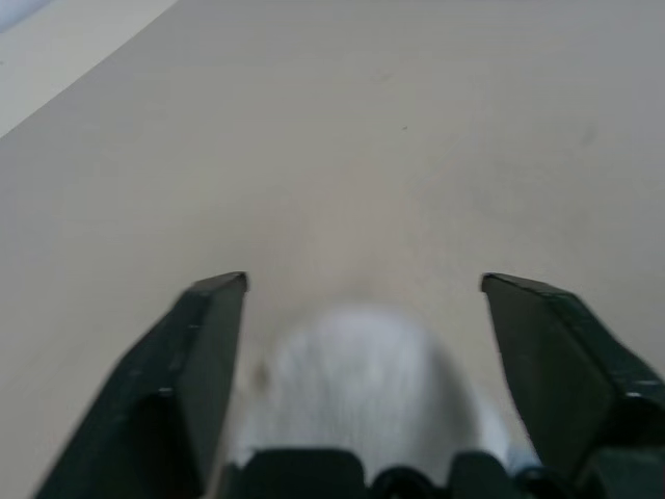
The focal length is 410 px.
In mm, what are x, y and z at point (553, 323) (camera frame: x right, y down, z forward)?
(40, 13, 73)

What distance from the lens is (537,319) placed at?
0.078m

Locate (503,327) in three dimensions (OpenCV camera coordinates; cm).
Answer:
(3.9, 1.7, 9.3)

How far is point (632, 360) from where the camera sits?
6.3cm

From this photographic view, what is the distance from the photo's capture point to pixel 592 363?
0.063 m

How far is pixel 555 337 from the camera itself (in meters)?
0.072

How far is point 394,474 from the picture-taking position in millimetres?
66

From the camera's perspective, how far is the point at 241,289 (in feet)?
0.322

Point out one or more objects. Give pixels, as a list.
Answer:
- blurry white blob (358, 391)

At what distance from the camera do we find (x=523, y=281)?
0.091m

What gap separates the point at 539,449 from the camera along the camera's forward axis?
2.98 inches
